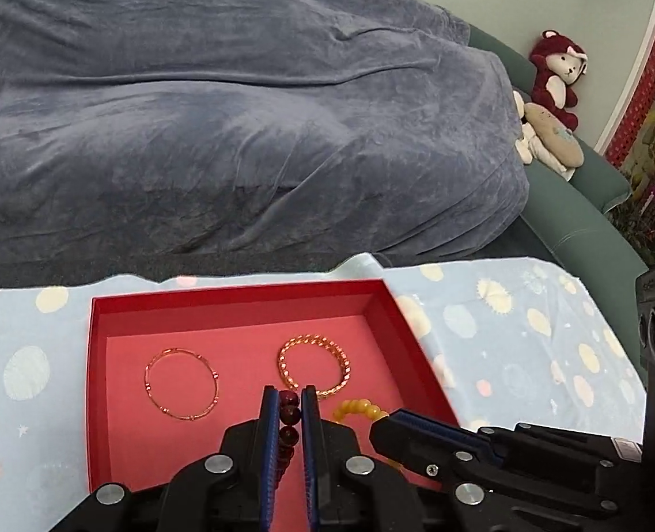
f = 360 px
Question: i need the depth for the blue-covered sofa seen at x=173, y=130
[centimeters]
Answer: 64.3 cm.

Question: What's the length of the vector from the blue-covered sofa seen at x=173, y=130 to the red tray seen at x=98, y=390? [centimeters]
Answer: 60.5 cm.

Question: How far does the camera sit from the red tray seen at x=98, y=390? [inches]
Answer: 7.4 in.

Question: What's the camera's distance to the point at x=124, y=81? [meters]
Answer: 0.789 m.

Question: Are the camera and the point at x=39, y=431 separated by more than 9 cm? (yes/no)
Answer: Yes.

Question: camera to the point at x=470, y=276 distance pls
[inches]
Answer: 18.0 in.

